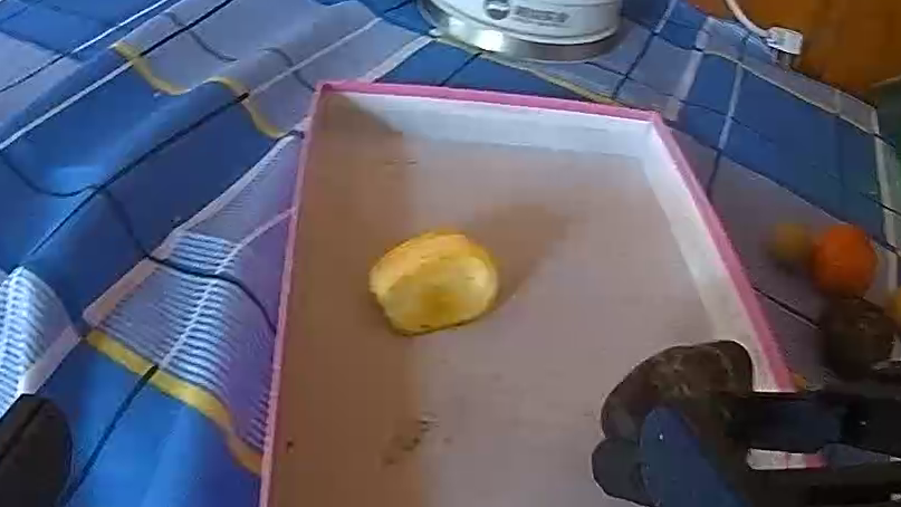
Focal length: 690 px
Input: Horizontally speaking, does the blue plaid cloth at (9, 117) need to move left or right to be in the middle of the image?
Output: right
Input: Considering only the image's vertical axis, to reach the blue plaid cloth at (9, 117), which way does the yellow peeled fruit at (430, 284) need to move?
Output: up
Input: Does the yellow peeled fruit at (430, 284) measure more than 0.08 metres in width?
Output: no
